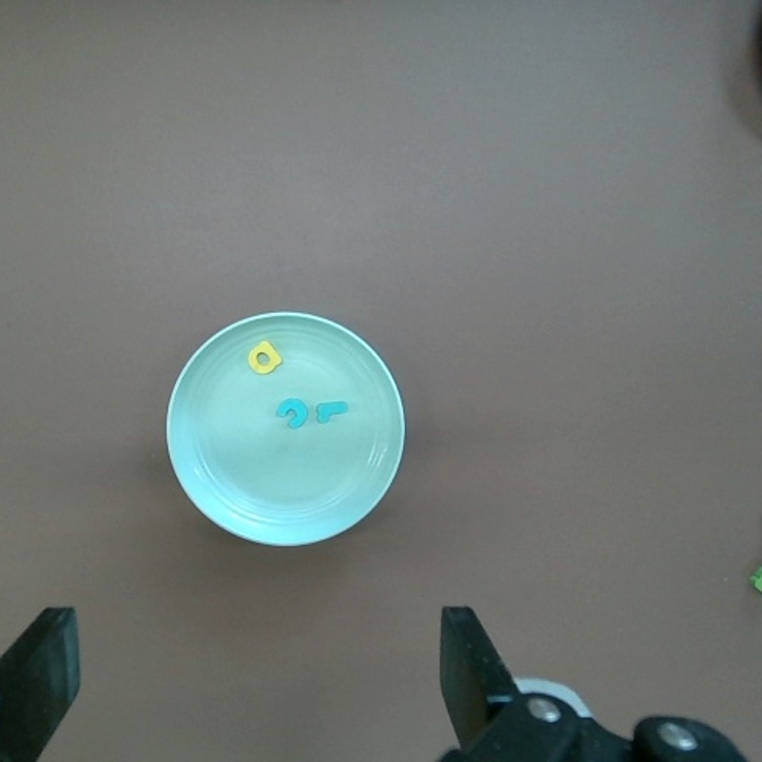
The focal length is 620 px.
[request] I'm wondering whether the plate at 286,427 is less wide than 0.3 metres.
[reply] Yes.
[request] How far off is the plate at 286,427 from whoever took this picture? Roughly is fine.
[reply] Roughly 0.53 metres.
